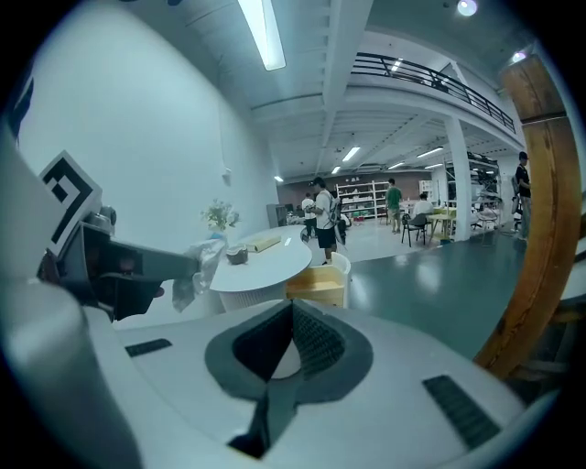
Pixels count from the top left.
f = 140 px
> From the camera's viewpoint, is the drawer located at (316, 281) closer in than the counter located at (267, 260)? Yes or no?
no
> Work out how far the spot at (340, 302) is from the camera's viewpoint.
55.7 centimeters
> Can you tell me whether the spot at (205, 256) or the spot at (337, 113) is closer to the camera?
the spot at (205, 256)
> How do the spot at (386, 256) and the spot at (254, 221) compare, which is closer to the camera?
the spot at (254, 221)
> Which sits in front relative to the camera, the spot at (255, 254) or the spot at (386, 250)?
the spot at (255, 254)
